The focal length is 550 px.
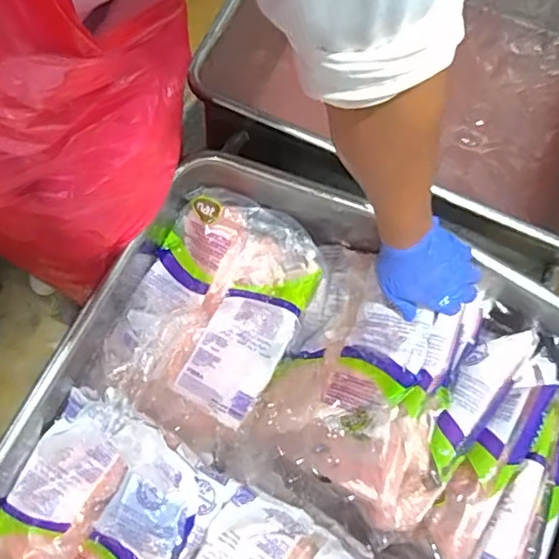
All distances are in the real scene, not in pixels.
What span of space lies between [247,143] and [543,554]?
65.9 centimetres

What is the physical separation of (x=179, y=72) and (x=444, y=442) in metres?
0.516

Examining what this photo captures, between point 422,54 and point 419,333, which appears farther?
point 419,333

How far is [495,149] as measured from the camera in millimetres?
1141

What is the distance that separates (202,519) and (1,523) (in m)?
0.247

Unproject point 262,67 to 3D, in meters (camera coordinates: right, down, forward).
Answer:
(-0.055, -0.498, 1.367)

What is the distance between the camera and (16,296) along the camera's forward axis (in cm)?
131.4

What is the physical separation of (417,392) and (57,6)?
1.926 ft

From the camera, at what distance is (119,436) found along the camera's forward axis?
0.652 m

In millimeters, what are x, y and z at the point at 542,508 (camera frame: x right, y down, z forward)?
(314, 285, 708)

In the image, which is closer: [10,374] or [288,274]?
[288,274]

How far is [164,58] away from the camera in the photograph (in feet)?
1.547

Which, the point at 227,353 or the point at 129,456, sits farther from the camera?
the point at 227,353

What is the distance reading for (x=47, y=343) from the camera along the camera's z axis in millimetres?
1309

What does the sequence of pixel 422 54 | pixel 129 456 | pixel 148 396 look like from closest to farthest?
pixel 422 54 → pixel 129 456 → pixel 148 396

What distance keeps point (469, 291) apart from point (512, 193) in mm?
527

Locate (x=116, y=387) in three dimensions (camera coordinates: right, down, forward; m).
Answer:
(-0.216, 0.143, 0.687)

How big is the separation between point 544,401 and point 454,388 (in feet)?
0.365

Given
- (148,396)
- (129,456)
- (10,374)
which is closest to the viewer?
(129,456)

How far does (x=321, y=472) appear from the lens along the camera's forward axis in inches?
27.73

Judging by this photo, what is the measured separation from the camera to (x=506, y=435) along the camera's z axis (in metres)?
0.705

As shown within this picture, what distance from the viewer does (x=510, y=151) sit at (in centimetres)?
115.1

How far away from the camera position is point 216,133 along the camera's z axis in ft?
2.717
